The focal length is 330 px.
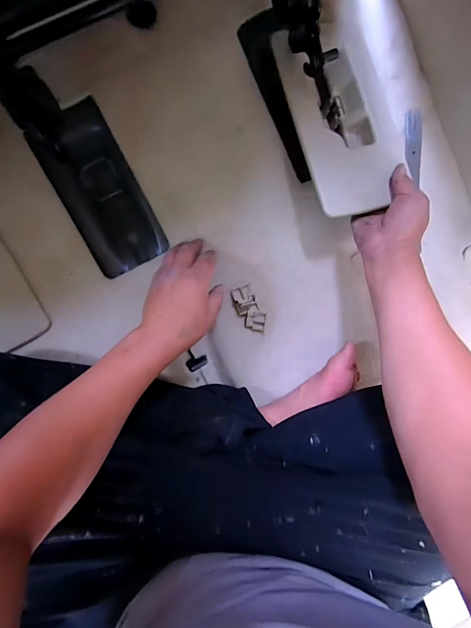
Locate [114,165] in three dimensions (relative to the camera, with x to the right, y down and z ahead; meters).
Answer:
(-0.178, -0.217, 0.485)

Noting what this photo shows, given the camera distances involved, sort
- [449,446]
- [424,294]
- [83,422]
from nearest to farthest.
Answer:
1. [449,446]
2. [83,422]
3. [424,294]

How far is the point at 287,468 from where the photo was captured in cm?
42.0

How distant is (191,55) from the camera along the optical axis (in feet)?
1.48

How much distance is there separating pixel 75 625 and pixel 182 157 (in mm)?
568

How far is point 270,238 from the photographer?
498mm

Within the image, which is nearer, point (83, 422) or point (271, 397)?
point (83, 422)

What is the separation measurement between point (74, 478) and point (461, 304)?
1.897 ft

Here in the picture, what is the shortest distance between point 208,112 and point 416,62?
0.32m

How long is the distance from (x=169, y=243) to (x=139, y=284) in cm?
7.5

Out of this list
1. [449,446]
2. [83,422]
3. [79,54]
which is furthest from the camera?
[79,54]

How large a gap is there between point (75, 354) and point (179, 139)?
1.126 ft

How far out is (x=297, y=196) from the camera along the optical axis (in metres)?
0.49

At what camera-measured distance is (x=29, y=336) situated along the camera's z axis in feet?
1.55

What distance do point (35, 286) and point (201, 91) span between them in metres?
0.36

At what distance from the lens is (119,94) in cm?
45.1

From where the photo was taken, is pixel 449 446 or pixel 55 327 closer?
pixel 449 446

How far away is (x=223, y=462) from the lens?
43.5cm

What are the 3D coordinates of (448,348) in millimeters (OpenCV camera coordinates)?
(222, 36, 344)

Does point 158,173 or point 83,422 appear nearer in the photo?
point 83,422

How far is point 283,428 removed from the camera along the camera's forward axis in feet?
1.53

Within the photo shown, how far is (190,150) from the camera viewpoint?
1.526 ft

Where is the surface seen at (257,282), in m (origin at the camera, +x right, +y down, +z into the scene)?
(0.033, -0.047, 0.500)
